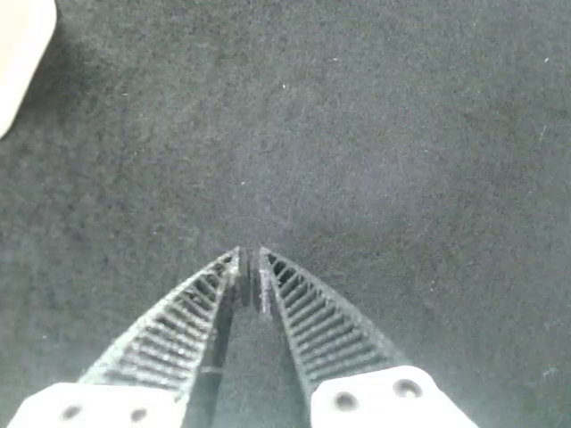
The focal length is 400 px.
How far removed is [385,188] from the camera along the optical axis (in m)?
0.17

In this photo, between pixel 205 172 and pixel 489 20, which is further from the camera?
pixel 489 20

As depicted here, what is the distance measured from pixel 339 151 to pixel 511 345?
4.54 inches

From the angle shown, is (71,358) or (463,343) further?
(463,343)

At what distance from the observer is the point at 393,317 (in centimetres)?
17.1

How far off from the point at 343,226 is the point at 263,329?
2.06 inches

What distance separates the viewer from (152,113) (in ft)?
0.51

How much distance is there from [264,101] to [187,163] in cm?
3.9

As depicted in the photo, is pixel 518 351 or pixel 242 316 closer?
pixel 242 316

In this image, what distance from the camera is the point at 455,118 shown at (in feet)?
0.58

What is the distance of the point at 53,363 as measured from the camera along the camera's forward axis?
0.15 metres

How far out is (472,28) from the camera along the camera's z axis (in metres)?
0.18

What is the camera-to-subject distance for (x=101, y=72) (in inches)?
5.98

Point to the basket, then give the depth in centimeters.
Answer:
(22, 53), 13.8 centimeters

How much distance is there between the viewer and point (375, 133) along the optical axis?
0.17m

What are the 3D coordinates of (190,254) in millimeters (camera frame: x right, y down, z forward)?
(-35, 18, 157)

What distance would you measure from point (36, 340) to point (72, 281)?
0.96 inches

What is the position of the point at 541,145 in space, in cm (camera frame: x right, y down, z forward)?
(11.8, -2.8, 18.3)
